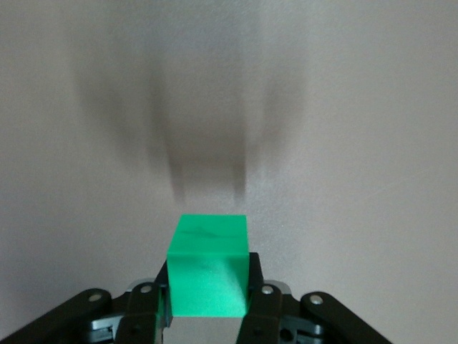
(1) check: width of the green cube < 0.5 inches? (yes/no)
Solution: No.
